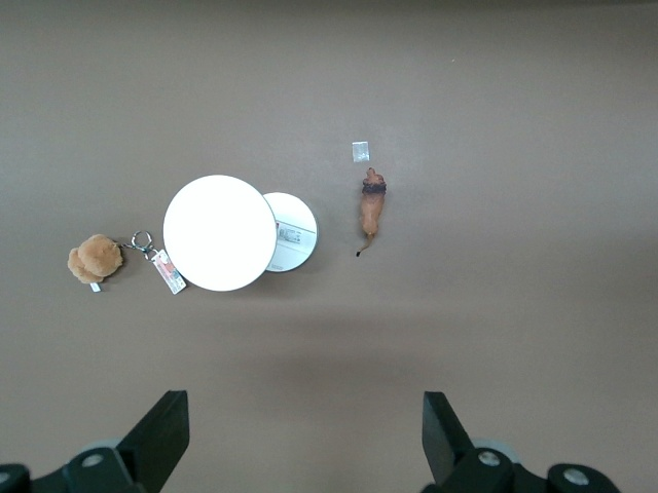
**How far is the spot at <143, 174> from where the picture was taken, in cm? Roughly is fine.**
62 centimetres.

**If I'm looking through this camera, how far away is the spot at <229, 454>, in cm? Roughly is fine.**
65 centimetres.

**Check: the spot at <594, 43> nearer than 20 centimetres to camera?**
No.

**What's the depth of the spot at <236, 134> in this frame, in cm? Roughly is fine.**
61 centimetres.

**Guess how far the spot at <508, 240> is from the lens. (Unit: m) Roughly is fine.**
0.61 metres.

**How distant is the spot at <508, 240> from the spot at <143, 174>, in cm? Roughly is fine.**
58 centimetres.

